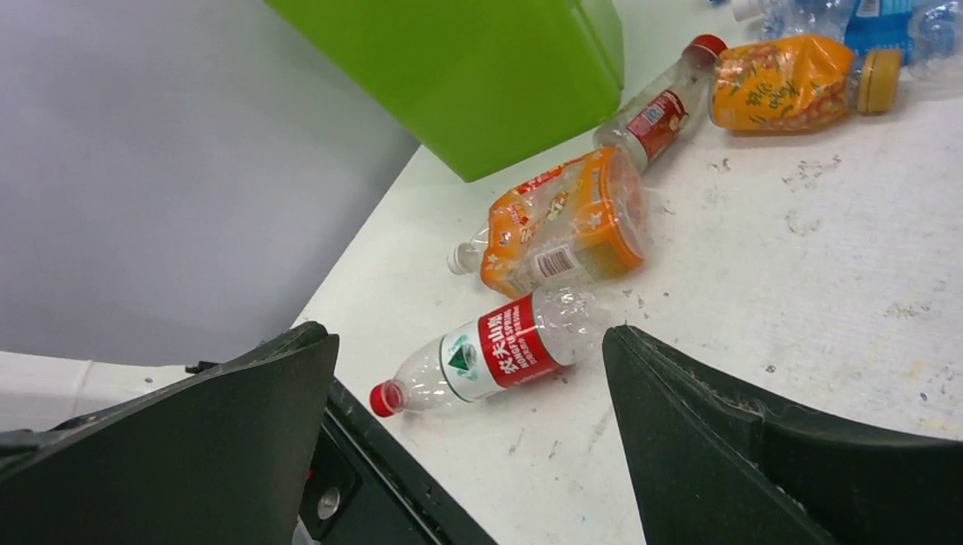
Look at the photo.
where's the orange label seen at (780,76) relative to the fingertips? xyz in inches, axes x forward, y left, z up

[8.3, -8.9, 6.4]

